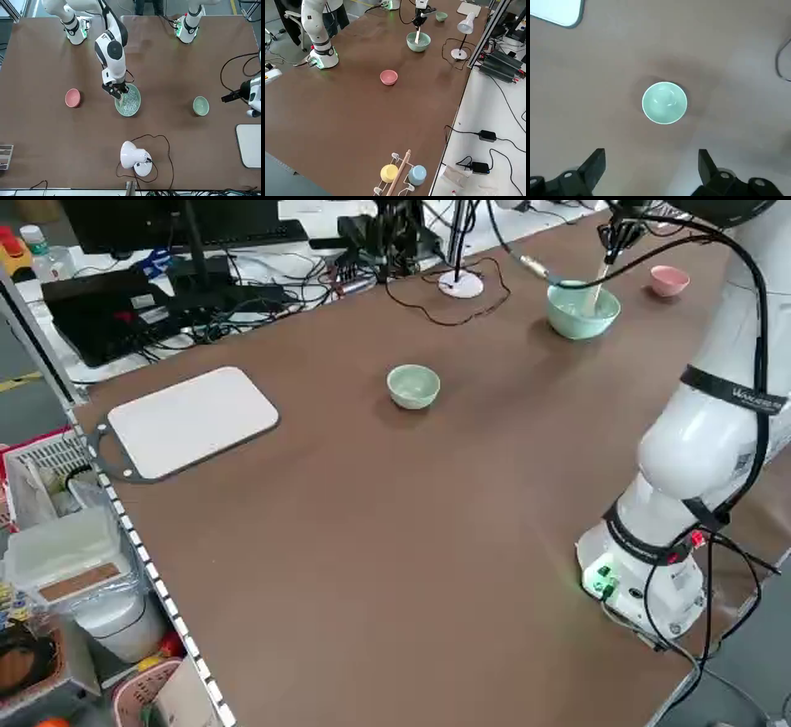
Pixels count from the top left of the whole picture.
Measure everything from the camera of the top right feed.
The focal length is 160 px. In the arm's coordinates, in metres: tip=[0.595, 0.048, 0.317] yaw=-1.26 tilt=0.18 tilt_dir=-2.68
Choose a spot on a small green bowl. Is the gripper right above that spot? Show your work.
Small green bowl: pixel (664, 103)
Spot straight below the gripper: (657, 87)
Offset right in the picture ~ 0.021 m
Offset up in the picture ~ -0.051 m
Picture right, in the arm's axes = (cos(yaw), sin(yaw)) = (cos(-1.26), sin(-1.26)) = (0.306, -0.952)
Picture up, in the arm's axes = (-sin(yaw), cos(yaw)) = (0.952, 0.306)
Move = offset right * picture right + offset up * picture up = 0.021 * (0.306, -0.952) + (-0.051) * (0.952, 0.306) = (-0.042, -0.036) m
New position = tip + move = (0.595, 0.048) + (-0.042, -0.036) = (0.553, 0.012) m
Length of the move = sqrt((-0.042)**2 + (-0.036)**2) = 0.055 m
Lined up (within 0.02 m)? 0.055 >= 0.02, so no
